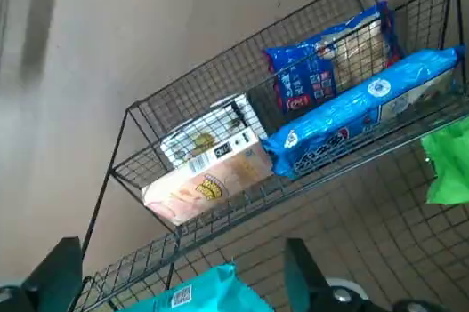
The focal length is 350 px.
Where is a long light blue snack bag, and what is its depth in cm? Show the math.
Position in the image: (301, 143)
Edges: (273, 161), (464, 48)
Apparent size = √((464 − 273)² + (161 − 48)²) = 222 px
Real size ≈ 23.4 cm
Distance = focal length × real size / apparent size = 350 × 23.4 / 222 = 36.9 cm
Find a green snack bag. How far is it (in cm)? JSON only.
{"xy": [456, 148], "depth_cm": 19.3}
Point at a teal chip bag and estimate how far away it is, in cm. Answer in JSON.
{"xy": [212, 301], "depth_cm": 22.9}
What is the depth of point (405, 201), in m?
0.603
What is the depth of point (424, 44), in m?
0.540
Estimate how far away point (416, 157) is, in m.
0.584
